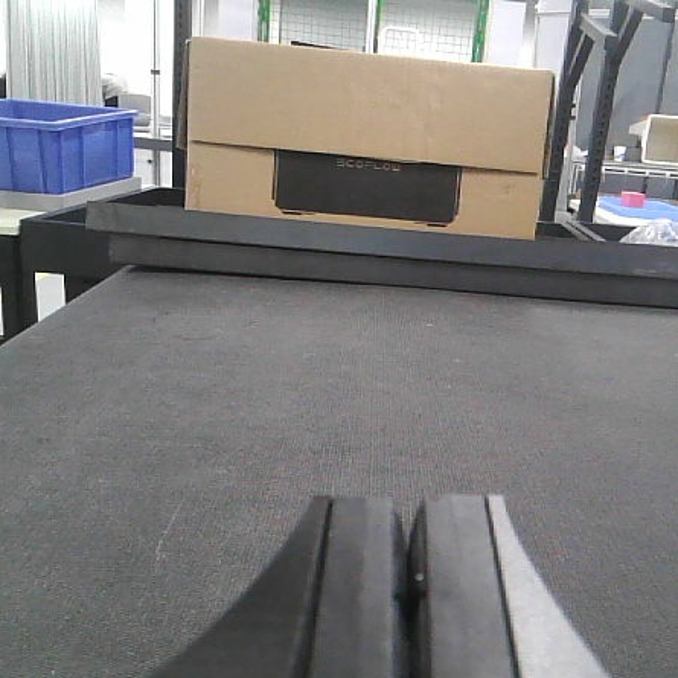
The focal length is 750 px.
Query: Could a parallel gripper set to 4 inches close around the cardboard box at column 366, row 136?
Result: Nope
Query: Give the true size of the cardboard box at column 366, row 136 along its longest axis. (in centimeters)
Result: 45.6 centimeters
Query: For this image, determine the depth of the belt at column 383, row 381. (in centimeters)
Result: 65.9 centimeters
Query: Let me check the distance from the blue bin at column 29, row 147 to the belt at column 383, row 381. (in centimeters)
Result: 115.7 centimeters
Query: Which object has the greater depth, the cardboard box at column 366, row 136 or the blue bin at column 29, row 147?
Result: The blue bin
